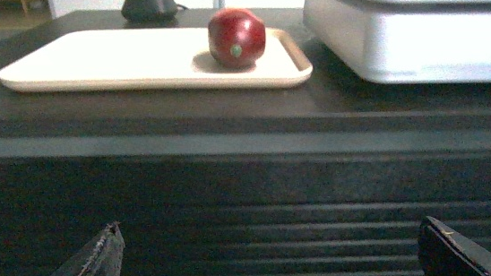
**How far to go forward till I'm level with the scale?**
21.5 cm

**Gripper needs to face the scale. What's the shift across and up/down?**
12.6 cm right; 0.9 cm up

**In this image, is the red apple less than 50 cm from the tips of the fingers? Return a boolean.**
True

